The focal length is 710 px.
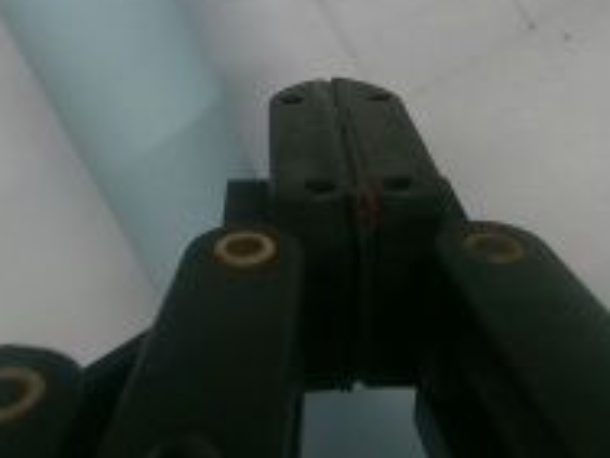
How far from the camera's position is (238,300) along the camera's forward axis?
0.071 m

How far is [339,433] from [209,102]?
62 millimetres

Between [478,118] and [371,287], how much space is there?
0.057 m

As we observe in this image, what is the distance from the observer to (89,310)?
13.7cm

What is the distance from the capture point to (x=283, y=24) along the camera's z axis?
0.131m

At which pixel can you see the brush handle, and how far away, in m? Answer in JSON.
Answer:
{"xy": [95, 24], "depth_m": 0.112}

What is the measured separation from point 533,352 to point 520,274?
13 mm

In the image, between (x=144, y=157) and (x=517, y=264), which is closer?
(x=517, y=264)

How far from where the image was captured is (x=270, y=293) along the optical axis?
72 mm

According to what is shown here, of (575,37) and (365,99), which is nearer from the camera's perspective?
(365,99)

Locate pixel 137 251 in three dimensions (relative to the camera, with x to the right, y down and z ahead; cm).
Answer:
(-2.8, 0.4, 11.7)

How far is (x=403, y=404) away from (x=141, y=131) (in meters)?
0.064

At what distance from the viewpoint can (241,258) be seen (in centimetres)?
7.8

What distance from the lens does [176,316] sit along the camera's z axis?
6.9cm

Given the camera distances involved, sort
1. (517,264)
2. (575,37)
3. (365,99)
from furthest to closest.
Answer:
(575,37) > (365,99) > (517,264)

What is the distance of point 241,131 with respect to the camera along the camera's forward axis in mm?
131

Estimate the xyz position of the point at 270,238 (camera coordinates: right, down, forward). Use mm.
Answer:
(-4, 1, 82)

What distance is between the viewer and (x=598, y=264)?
0.131 metres
